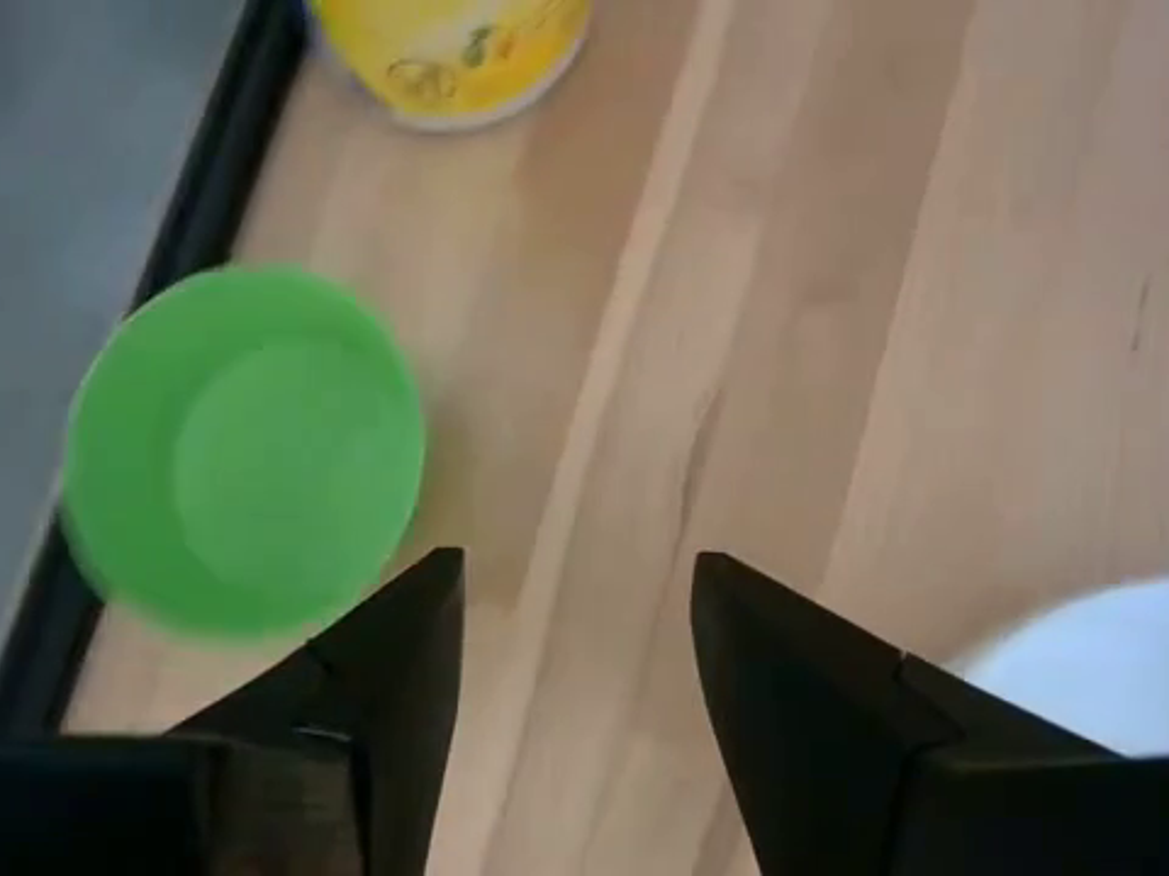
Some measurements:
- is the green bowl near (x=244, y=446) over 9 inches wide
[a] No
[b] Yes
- a
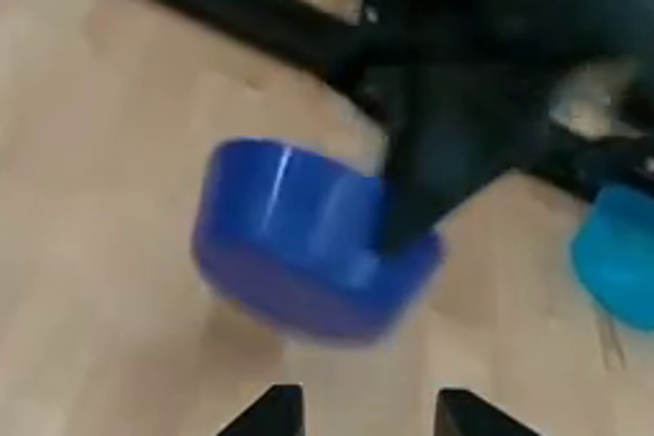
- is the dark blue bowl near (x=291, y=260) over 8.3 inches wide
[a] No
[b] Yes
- a
